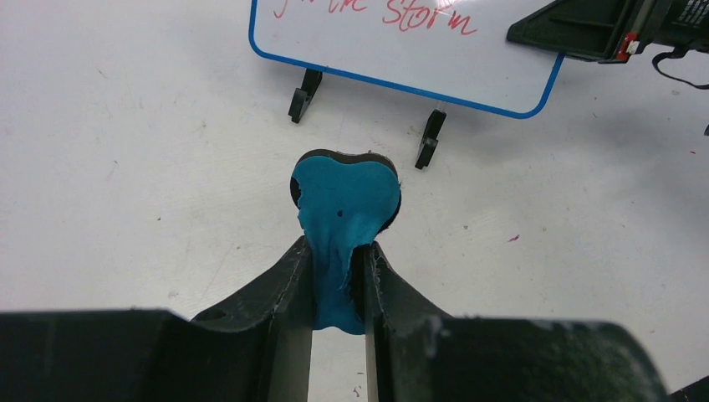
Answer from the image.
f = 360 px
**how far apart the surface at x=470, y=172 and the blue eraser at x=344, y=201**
335 mm

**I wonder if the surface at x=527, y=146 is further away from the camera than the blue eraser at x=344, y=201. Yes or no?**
yes

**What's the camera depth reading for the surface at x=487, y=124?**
449 mm

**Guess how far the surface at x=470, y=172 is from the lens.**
421 mm

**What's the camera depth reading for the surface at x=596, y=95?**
489 mm

